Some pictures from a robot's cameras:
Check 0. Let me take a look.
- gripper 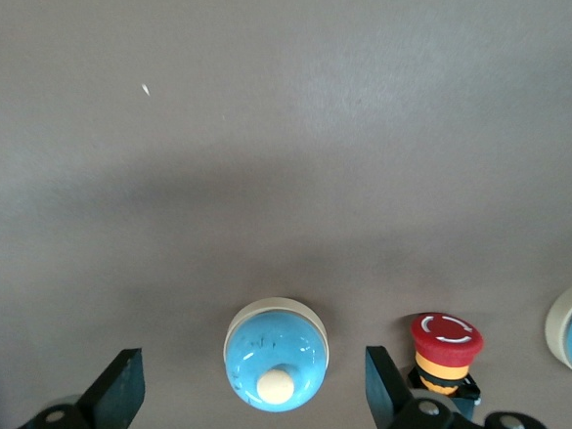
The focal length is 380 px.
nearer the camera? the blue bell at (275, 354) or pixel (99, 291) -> The blue bell at (275, 354).
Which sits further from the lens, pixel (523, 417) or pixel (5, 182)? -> Pixel (5, 182).
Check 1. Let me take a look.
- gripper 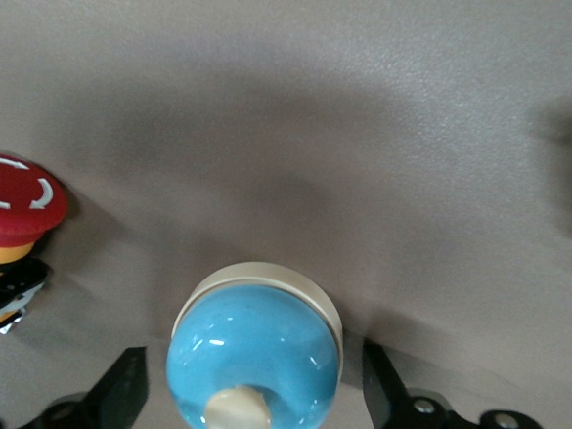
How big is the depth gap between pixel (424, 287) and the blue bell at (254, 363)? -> 2.4 centimeters.
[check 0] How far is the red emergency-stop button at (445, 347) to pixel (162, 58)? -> 22.0 centimeters.
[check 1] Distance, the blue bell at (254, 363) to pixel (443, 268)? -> 7.2 centimeters.
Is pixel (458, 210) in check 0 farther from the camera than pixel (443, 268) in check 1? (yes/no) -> Yes.
